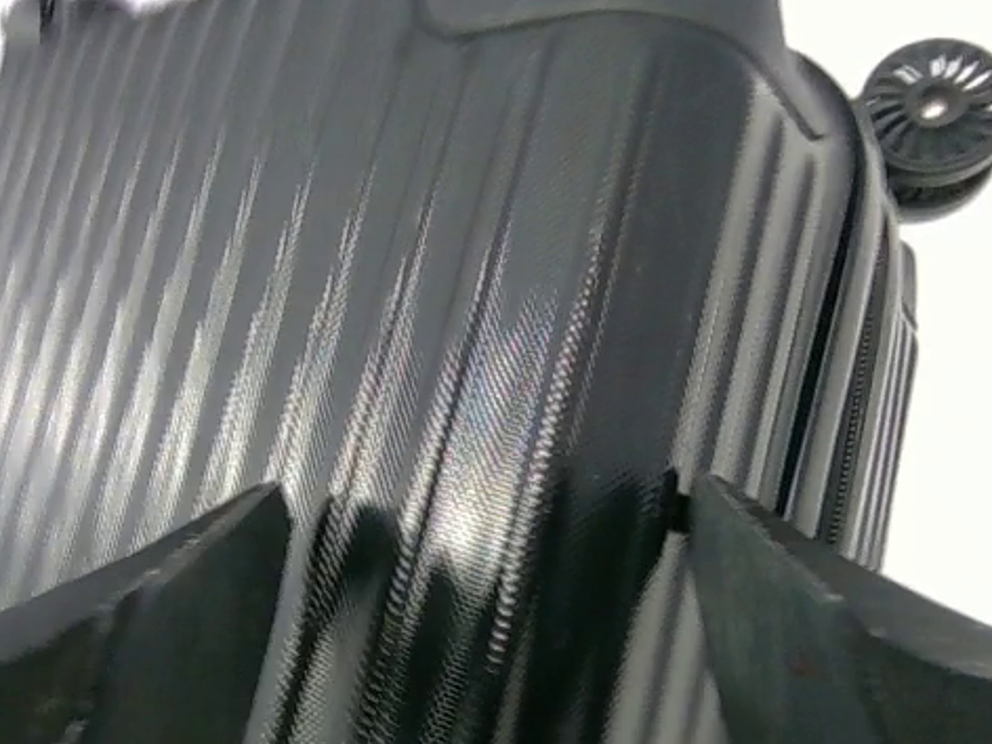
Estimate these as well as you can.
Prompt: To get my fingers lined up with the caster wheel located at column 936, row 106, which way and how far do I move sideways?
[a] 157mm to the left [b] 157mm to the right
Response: b

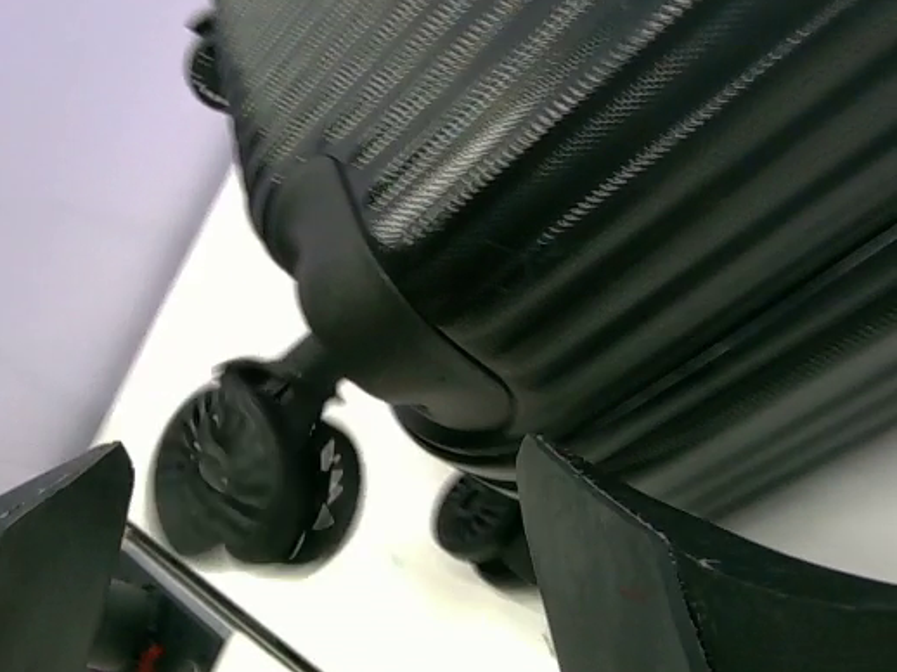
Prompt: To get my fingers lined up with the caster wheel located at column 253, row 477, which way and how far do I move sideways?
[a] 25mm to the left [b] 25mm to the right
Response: a

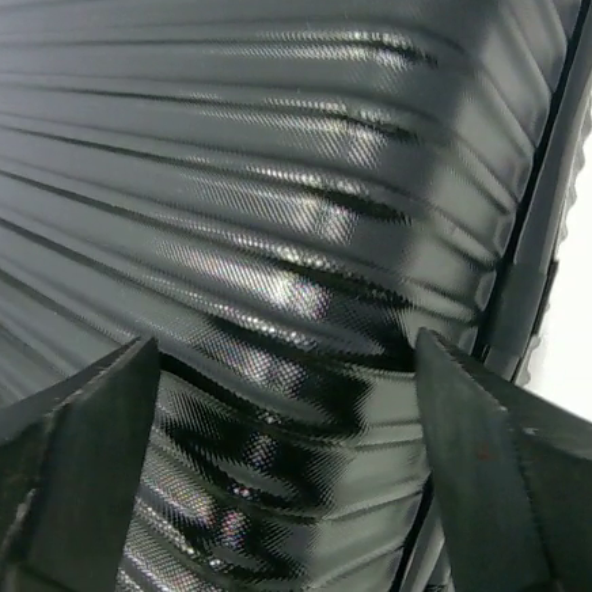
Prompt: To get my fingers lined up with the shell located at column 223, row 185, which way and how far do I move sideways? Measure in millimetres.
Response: 19mm to the left

